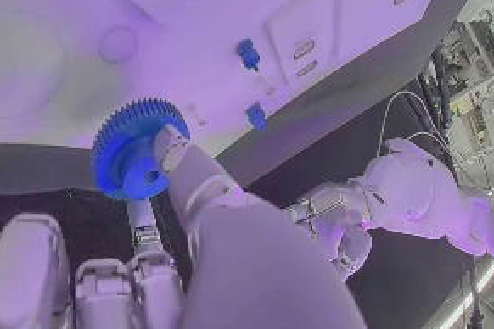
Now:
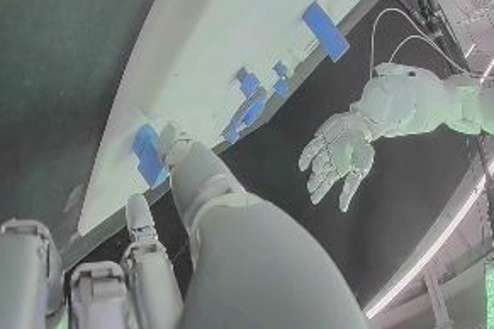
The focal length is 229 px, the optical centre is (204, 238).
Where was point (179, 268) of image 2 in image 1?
hidden
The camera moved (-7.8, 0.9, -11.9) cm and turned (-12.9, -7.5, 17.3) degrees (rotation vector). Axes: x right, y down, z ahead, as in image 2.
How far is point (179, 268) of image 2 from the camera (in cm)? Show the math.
In image 1: hidden, so can't triangulate
Estimated depth ≈ 86.8 cm
